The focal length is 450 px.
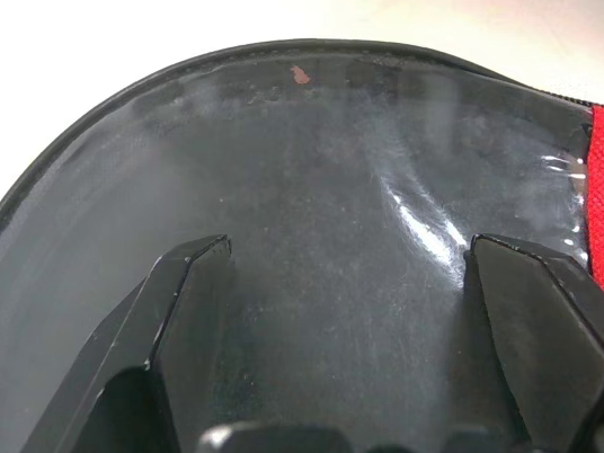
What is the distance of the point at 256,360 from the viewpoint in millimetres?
102

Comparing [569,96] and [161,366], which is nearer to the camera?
[161,366]

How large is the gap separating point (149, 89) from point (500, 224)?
0.110 meters

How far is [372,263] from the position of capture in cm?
10.7

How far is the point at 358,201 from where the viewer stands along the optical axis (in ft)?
0.374

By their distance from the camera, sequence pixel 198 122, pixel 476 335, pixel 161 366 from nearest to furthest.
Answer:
1. pixel 161 366
2. pixel 476 335
3. pixel 198 122

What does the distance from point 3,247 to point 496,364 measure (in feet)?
0.413

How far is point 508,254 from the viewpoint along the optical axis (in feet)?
0.290

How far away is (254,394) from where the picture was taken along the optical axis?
9.9cm

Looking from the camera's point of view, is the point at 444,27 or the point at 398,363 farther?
the point at 444,27

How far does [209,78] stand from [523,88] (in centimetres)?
9.1

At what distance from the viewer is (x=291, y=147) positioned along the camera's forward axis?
0.124 m

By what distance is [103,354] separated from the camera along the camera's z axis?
0.207ft

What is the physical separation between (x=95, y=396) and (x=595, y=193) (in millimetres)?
109

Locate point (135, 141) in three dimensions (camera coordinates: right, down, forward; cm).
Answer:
(-4.8, -2.5, 13.0)

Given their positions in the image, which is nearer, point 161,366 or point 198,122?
point 161,366

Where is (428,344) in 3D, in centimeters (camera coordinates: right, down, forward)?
(2.8, 2.6, 9.8)

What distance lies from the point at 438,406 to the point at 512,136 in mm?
71

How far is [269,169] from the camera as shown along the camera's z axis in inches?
4.81

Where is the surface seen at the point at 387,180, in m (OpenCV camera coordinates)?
(0.022, -0.012, 0.116)

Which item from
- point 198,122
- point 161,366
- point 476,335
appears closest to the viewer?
point 161,366

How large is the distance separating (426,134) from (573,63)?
0.052 meters

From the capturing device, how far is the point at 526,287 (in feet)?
0.261
